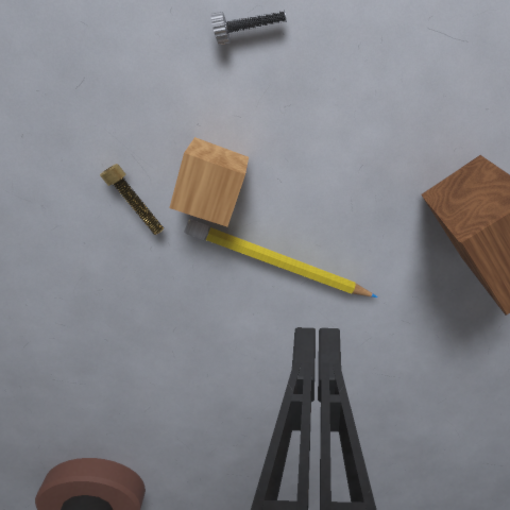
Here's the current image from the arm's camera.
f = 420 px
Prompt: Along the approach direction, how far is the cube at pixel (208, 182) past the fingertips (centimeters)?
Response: Looks like 10.8 centimeters.

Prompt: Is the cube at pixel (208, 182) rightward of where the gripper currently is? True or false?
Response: false

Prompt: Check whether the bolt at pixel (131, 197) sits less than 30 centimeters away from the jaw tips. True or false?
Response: true

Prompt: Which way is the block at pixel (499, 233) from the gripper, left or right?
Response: Easy: right.

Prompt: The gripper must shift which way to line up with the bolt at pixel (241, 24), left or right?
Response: Going by the photo, left.

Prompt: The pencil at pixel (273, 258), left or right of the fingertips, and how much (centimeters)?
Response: 3.1 centimeters to the left.

